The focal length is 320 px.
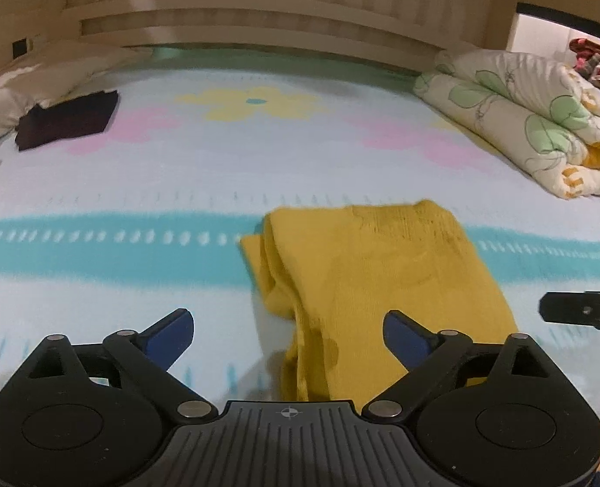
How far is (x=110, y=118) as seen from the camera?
0.488 metres

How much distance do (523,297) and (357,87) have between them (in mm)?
765

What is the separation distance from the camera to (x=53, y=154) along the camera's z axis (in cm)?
37.3

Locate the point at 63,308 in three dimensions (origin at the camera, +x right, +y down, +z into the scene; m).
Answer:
(-0.176, 0.048, 0.193)

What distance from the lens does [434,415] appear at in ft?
0.190

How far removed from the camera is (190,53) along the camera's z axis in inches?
36.76

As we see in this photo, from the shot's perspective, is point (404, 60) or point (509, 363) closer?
point (509, 363)

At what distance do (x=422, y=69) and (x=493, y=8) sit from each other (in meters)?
0.528

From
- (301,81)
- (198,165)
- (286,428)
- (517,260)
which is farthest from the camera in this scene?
(301,81)

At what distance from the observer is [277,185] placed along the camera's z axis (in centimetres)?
37.0

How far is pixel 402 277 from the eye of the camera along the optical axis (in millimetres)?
235

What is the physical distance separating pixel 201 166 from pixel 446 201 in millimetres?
321

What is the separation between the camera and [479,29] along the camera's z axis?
1051 mm

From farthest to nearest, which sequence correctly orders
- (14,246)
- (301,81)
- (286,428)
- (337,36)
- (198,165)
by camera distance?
(337,36), (301,81), (198,165), (14,246), (286,428)

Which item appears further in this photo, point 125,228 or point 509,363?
point 125,228

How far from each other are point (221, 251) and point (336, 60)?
1.083m

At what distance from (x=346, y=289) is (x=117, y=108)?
0.585 metres

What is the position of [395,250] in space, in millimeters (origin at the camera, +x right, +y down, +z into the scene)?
(78, 6, 258)

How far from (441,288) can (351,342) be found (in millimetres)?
99

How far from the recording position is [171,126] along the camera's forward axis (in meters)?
0.477

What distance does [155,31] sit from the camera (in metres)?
0.881

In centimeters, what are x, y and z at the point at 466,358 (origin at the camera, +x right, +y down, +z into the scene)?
(5.0, 3.4, 8.3)

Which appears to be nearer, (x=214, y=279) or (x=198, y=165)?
(x=214, y=279)
